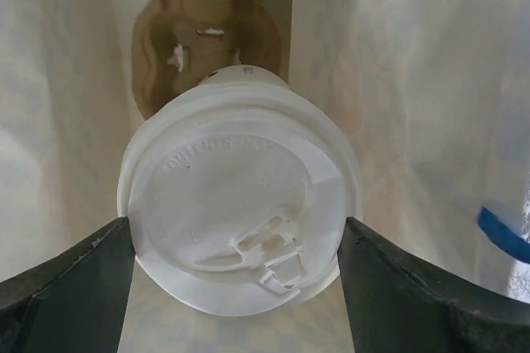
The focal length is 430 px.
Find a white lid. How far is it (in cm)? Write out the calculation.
Pixel: (238, 194)
Opposite edges: (147, 273), (336, 126)
Span in the image = √((336 − 147)² + (273 − 126)²) = 239 px
Actual span ≈ 8.1 cm
Distance = focal length × actual span / span in the image = 430 × 8.1 / 239 = 14.6 cm
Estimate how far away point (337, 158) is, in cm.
13.7
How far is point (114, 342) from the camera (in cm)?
12.0
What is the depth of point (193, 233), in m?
0.145
